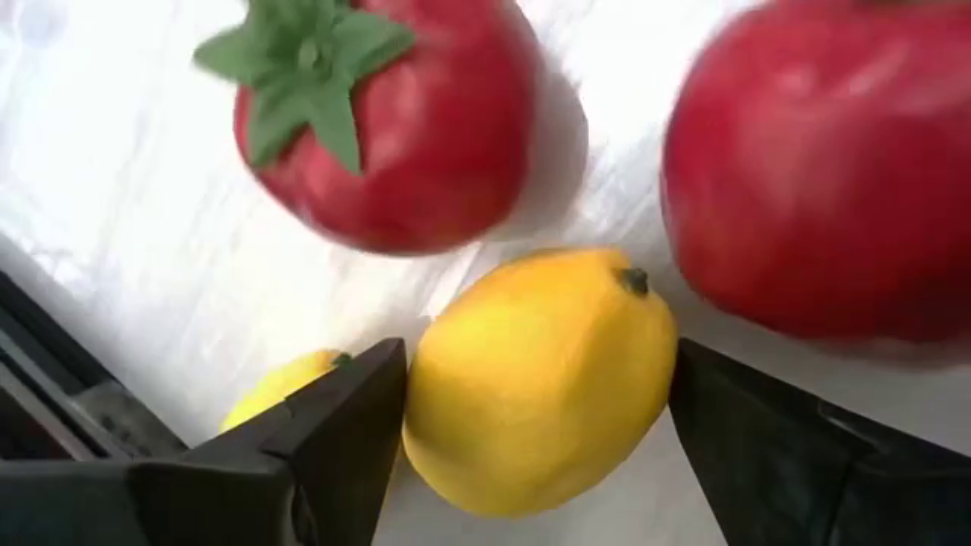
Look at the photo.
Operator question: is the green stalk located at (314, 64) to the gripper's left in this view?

yes

